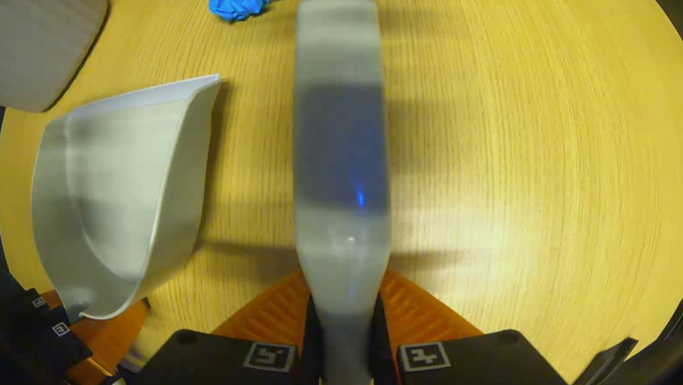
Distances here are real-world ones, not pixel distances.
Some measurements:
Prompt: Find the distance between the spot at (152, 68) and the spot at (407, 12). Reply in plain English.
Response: The segment joining the spot at (152, 68) and the spot at (407, 12) has a length of 0.192 meters.

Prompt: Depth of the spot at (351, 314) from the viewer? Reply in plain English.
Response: The spot at (351, 314) is at a depth of 0.098 meters.

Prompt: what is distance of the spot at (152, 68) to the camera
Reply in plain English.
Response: The distance from the camera to the spot at (152, 68) comes out to 0.162 meters.

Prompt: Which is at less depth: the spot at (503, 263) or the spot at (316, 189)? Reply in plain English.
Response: When the spot at (503, 263) and the spot at (316, 189) are compared by distance to the camera, the closer is the spot at (316, 189).

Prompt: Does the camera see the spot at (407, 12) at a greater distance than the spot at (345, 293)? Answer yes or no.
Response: yes

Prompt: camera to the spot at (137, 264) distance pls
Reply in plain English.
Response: From the lens, the spot at (137, 264) is about 0.163 meters away.

